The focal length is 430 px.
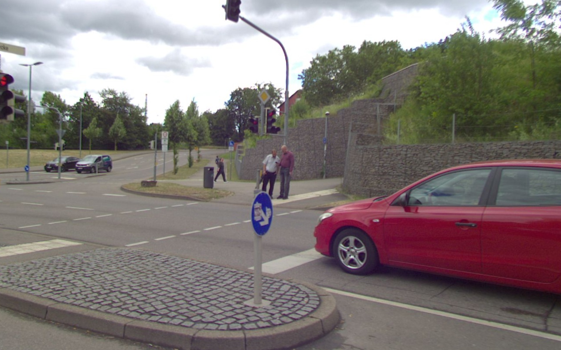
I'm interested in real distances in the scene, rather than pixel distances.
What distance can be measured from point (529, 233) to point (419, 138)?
465 inches

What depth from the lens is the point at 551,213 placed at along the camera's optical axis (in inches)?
177

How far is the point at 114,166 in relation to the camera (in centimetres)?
5377

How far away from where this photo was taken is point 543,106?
557 inches

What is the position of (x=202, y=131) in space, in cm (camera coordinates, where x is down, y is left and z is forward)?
(-520, 966, 5247)

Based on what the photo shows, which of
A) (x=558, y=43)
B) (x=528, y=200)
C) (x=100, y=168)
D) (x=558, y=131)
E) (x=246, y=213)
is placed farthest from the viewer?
(x=100, y=168)

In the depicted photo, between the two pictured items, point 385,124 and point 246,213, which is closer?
point 246,213

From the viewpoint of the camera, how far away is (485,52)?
15.0 m

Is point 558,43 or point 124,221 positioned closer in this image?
point 124,221

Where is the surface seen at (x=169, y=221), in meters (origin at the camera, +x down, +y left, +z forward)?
(1.06, 2.62, 10.06)

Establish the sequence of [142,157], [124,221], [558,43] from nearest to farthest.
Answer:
[124,221]
[558,43]
[142,157]

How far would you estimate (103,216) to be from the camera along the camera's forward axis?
35.5 ft

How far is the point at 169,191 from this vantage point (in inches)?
671

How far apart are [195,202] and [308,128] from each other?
1458 cm

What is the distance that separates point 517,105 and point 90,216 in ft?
47.4

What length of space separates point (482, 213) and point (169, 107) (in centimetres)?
3517

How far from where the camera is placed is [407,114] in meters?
19.7

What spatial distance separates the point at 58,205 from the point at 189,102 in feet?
133

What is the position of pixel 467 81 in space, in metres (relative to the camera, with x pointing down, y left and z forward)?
(-3.04, -6.16, 15.13)

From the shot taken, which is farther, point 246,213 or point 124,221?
point 246,213

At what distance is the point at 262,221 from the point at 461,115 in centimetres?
903

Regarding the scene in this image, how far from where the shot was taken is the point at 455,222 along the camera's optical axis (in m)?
5.07

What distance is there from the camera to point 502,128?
1528 centimetres
